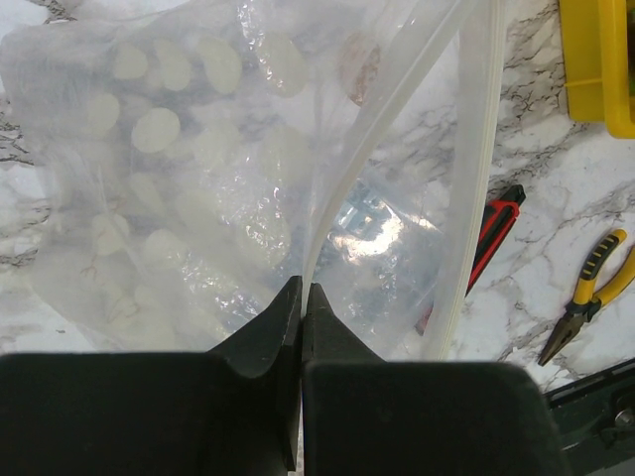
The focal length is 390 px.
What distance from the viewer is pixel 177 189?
0.293 m

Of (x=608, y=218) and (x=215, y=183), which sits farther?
(x=608, y=218)

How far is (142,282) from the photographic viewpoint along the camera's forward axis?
308 millimetres

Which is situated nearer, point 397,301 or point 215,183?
point 215,183

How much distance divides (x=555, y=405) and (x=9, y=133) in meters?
0.576

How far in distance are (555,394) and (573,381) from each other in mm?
28

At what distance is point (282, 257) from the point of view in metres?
0.335

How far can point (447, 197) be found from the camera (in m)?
0.343

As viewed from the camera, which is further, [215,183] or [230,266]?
[230,266]

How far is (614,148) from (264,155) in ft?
1.108

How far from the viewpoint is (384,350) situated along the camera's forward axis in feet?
1.195

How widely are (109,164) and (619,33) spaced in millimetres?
376

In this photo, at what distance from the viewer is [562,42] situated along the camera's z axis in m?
0.331

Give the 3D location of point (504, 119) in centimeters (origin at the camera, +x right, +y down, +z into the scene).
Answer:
(16.2, -10.8, 33.8)

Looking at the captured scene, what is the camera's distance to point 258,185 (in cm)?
30.8

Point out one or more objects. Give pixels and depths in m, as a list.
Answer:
- zip-top bag (198, 198): 0.298 m

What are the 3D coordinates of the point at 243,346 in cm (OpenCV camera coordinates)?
(-1.6, 2.2, 8.3)

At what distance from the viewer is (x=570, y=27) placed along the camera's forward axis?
316 millimetres
